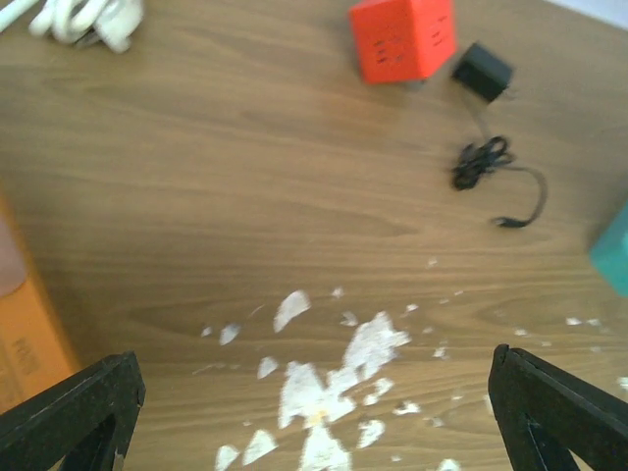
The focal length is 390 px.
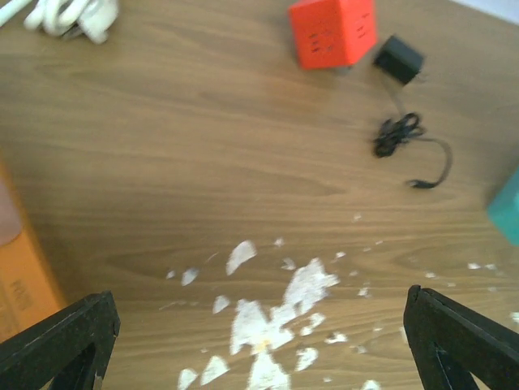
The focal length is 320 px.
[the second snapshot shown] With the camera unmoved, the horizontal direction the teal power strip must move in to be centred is left.
